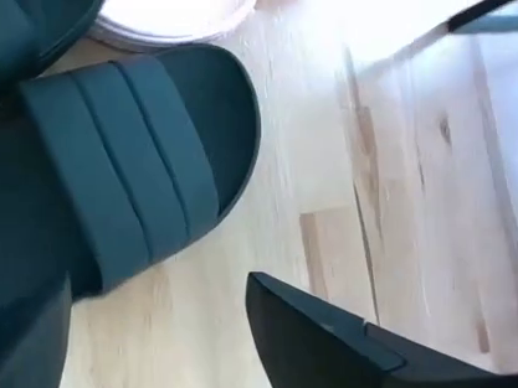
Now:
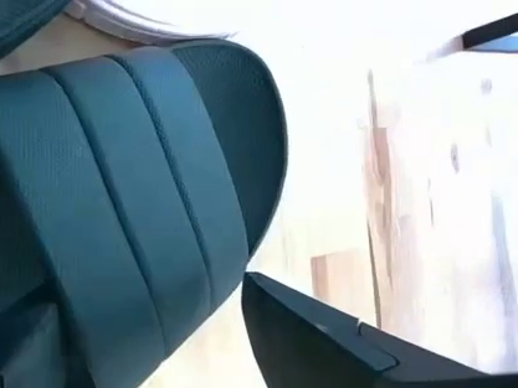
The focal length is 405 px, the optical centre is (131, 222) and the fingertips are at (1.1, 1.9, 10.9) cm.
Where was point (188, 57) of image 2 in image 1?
[169, 61]
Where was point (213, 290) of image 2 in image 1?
[188, 226]
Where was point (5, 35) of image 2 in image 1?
[45, 53]
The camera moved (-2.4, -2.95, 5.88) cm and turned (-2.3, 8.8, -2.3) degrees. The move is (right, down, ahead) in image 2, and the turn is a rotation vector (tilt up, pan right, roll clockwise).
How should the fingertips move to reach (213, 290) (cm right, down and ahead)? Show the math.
Match in image 1: (188, 226)
Lens distortion: small
Corrected for the turn = (188, 226) rotated by (2.3, -8.8, 2.3) degrees = (126, 211)
Shift in x = 126 - 213 = -87 px
Pixels from centre = 126 - 131 = -5 px
Depth = (focal length × move right - pixels from centre × move ahead) / shift = (405 × (-2.4) - (-5) × 5.88) / (-87) = (-972 - (-29.4)) / (-87) = -942.6 / (-87) = 10.8 cm
Right of the camera = (x - centre x) × depth / focal length = (213 - 131) × 10.8 / 405 = 2.2 cm
Down from the camera = (y - centre y) × depth / focal length = (290 - 222) × 10.8 / 405 = 1.8 cm
From the fingertips = (right, down, depth) - fingertips = (2.2, 1.8, 10.8) - (1.1, 1.9, 10.9) = (1.1, -0.1, -0.1) cm
Is that point where the fingertips would close? yes
